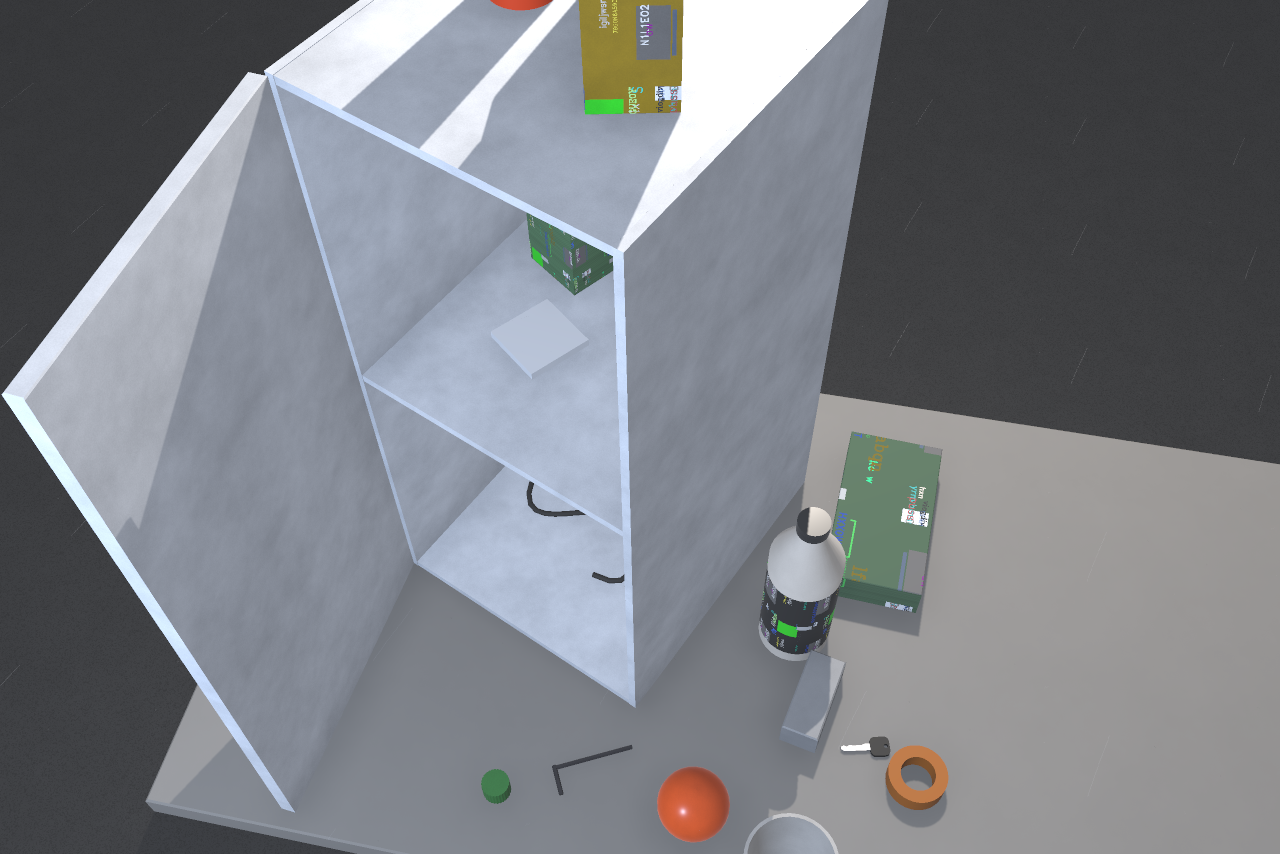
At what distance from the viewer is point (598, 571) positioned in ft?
4.276

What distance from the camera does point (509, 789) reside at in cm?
116.7

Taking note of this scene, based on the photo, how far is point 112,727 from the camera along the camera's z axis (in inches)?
80.41

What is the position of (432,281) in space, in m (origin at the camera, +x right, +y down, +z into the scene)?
(-0.178, -0.124, 1.086)

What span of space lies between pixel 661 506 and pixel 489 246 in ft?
1.003

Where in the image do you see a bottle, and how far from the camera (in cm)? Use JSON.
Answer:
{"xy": [801, 587], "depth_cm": 113.6}

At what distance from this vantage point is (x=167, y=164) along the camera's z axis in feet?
9.274

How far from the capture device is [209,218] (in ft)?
2.588

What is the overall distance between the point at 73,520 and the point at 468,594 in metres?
1.297

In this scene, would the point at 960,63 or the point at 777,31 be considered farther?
the point at 960,63

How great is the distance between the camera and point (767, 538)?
1334 millimetres

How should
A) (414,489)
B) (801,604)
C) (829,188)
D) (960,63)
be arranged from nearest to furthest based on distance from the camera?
(829,188), (801,604), (414,489), (960,63)

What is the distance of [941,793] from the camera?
115.1 cm

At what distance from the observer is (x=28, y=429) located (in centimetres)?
68.7

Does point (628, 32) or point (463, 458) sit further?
point (463, 458)

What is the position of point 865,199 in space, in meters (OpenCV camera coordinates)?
(0.488, -0.492, 2.744)

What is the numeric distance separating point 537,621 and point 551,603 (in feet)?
0.079

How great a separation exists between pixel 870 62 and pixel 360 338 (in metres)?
0.454

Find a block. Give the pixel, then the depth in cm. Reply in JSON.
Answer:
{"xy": [812, 701], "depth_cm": 119.1}
